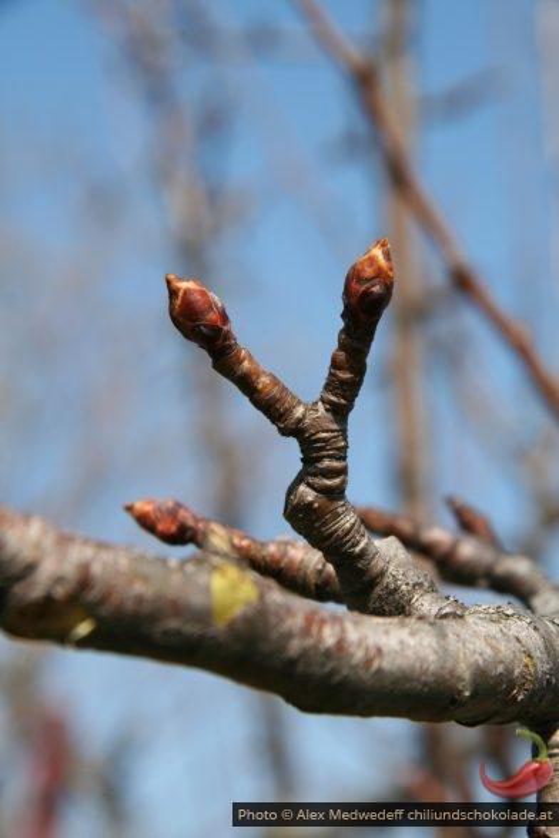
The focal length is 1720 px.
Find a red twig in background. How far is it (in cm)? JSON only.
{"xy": [472, 520], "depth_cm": 28.1}
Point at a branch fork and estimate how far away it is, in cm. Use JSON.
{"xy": [321, 438], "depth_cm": 18.8}
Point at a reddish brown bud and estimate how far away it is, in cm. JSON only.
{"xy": [370, 284], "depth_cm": 17.7}
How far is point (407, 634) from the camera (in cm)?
16.9
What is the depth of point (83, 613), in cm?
14.9
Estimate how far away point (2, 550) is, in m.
0.146
